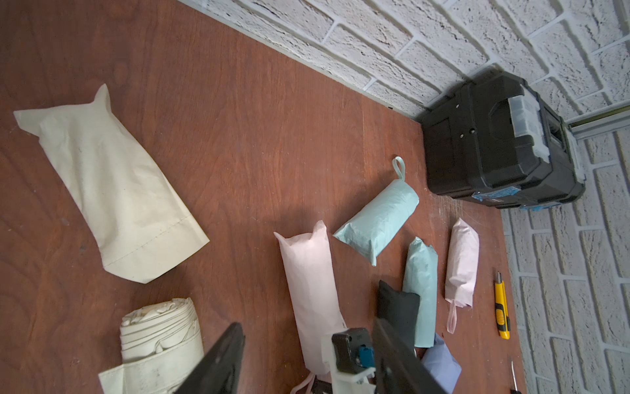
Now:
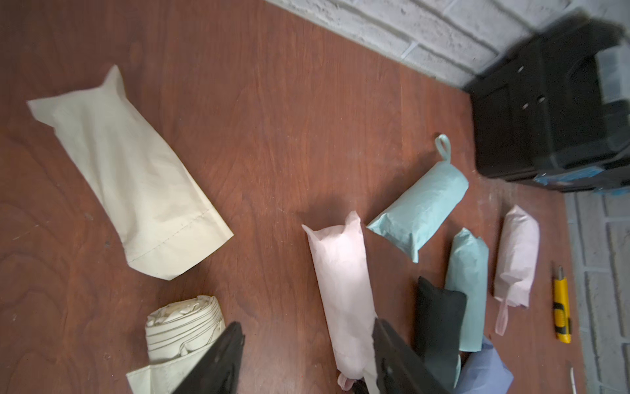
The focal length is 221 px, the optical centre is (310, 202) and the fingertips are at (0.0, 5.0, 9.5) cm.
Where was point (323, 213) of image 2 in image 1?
[294, 222]
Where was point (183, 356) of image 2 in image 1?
[158, 353]
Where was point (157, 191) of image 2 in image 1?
[139, 199]
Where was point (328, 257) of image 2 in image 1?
[298, 261]
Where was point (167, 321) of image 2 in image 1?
[143, 320]
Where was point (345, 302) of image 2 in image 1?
[312, 303]
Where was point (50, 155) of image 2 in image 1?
[29, 162]
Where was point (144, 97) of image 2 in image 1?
[128, 112]
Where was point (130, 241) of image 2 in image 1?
[108, 245]
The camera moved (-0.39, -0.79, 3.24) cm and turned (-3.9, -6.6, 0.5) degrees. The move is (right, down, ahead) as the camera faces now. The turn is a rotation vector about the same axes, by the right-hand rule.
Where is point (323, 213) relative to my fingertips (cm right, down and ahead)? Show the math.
Same point in image 1: (294, 222)
Lens distortion: small
With the camera's turn undone = (294, 222) rotated by (3.9, 6.6, -0.5) degrees = (320, 207)
Shift in y = 207 − 213 = -6 px, too small to triangulate
Depth ≈ 29.4 cm
Right of the camera = (x − centre x) × depth ÷ focal length = (323 − 310) × 29.4 ÷ 221 = 1.7 cm
Down from the camera = (y − centre y) × depth ÷ focal length = (213 − 202) × 29.4 ÷ 221 = 1.5 cm
From the fingertips = (right, down, depth) − fingertips = (1.7, 1.5, 29.4) − (0.0, 5.0, 9.5) = (1.7, -3.5, 19.9) cm
If I closed now, would that point be between the fingertips? no
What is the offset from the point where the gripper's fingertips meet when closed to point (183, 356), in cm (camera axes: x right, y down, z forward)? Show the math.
Same point in image 1: (158, 353)
Lens distortion: small
With the camera's turn undone = (158, 353) rotated by (3.9, 6.6, -0.5) degrees = (199, 324)
Shift in y = 324 − 356 = -32 px
Pixels from centre = 324 − 202 = 122 px
Depth = (focal length × move down − pixels from centre × move ahead) ÷ shift = (221 × (-0.79) − 122 × 3.24) ÷ (-32) = (-174.59 − 395.28) ÷ (-32) = -569.87 ÷ (-32) = 17.8 cm
Right of the camera ≈ -10.2 cm
Down from the camera ≈ 11.5 cm
From the fingertips = (right, down, depth) − fingertips = (-10.2, 11.5, 17.8) − (0.0, 5.0, 9.5) = (-10.2, 6.5, 8.3) cm
If I closed now, would that point be between the fingertips? no
